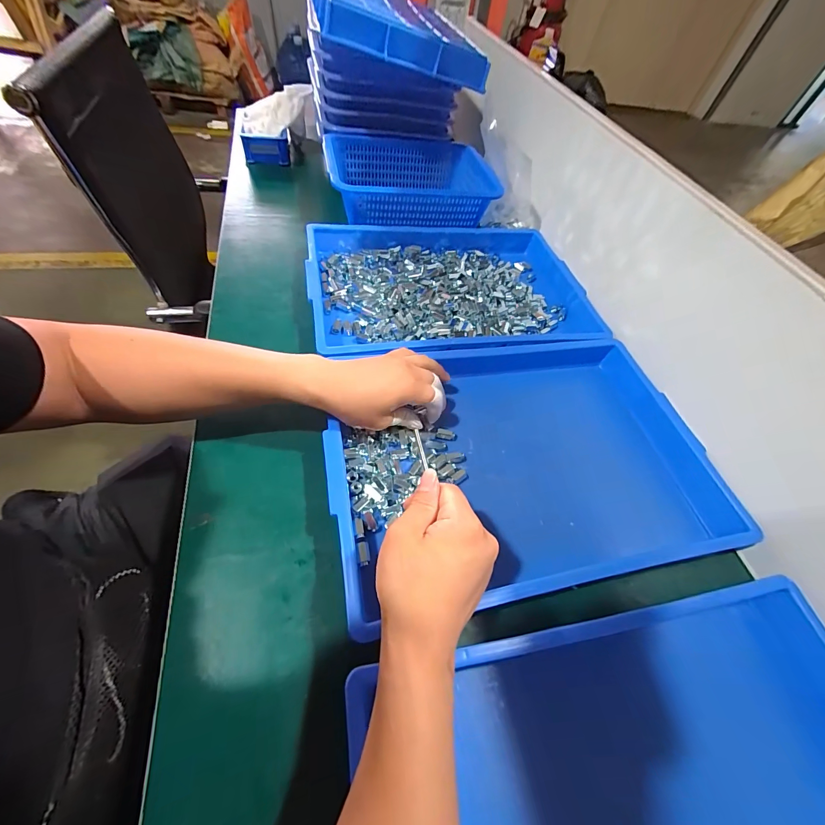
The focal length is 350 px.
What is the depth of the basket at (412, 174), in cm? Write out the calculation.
Edge pixels: (328, 177), (503, 189)
Real size ≈ 33.4 cm
Apparent size = sqrt((503 - 328)^2 + (189 - 177)^2) = 175 px
Distance = focal length * real size / apparent size = 350 * 33.4 / 175 = 66.8 cm
